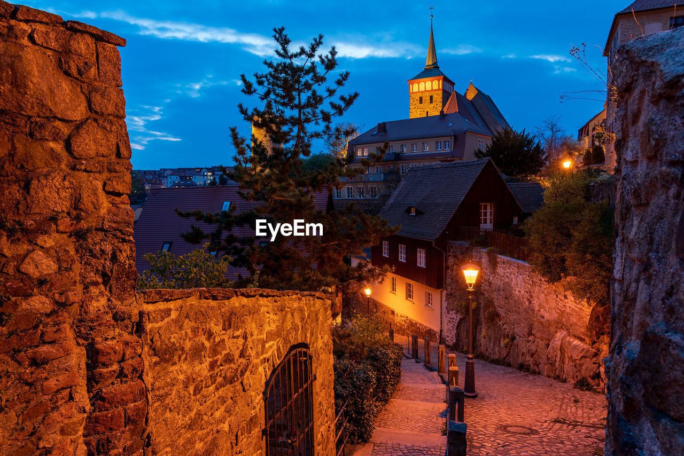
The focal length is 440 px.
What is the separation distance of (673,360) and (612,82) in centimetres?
1438

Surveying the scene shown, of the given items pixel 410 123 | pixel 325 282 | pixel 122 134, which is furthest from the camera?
pixel 410 123

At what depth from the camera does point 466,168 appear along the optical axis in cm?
2198

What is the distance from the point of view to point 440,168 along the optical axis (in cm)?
2405

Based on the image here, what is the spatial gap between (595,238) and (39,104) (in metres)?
12.1

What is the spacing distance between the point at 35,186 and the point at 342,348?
9363 millimetres

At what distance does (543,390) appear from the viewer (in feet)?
37.4

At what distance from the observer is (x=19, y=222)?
2029 millimetres

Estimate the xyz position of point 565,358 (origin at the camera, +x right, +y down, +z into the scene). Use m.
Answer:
(6.33, 3.69, 12.33)

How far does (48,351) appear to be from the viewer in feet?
6.86

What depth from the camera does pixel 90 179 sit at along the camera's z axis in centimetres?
230

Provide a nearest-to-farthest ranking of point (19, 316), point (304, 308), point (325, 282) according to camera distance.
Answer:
point (19, 316) < point (304, 308) < point (325, 282)

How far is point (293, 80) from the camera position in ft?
50.3

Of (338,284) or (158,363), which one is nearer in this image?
(158,363)

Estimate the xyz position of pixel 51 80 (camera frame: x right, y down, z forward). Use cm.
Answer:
(-143, -73, 214)

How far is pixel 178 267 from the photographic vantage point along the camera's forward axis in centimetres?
595

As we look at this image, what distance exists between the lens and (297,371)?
16.5 ft

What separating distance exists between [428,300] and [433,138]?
2681 cm

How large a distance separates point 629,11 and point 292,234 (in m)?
20.4

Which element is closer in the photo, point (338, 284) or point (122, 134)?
point (122, 134)

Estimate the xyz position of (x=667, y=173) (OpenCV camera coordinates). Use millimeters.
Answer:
(1671, -281, 2236)

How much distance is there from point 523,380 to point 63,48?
13.7 metres

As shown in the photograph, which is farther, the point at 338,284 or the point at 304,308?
the point at 338,284
